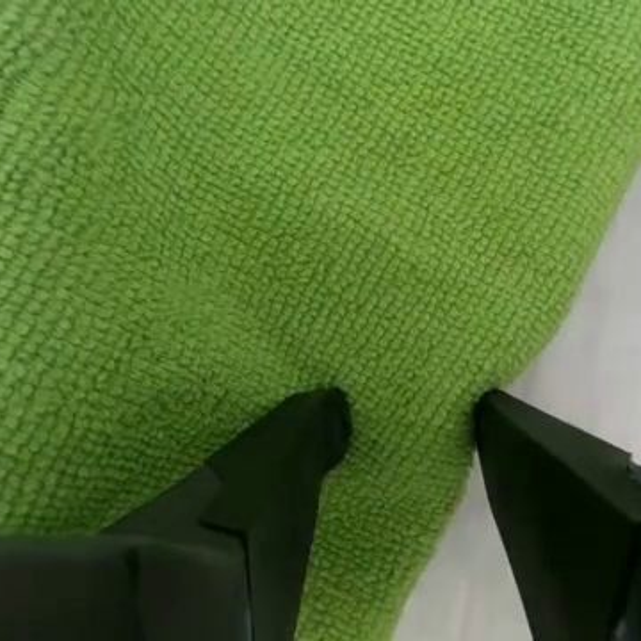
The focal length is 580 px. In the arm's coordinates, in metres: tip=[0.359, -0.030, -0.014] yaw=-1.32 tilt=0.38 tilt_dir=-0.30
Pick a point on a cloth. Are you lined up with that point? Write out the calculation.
Cloth: at (408, 419)
Spot straight below the gripper: (394, 424)
Error right in the image ≈ 0.002 m
Error up in the image ≈ 0.000 m
Image right, in the arm's axes = (cos(yaw), sin(yaw)) = (cos(-1.32), sin(-1.32)) = (0.248, -0.969)
Image up, in the arm's axes = (-sin(yaw), cos(yaw)) = (0.969, 0.248)
Move = error right × image right + error up × image up = 0.002 × (0.248, -0.969) + 0.000 × (0.969, 0.248) = (0.000, -0.002) m
New position = tip + move = (0.359, -0.030) + (0.000, -0.002) = (0.359, -0.032) m
Length of the move = √(0.000² + (-0.002)²) = 0.002 m
Lined up (within 0.02 m)? 0.002 < 0.02, so yes
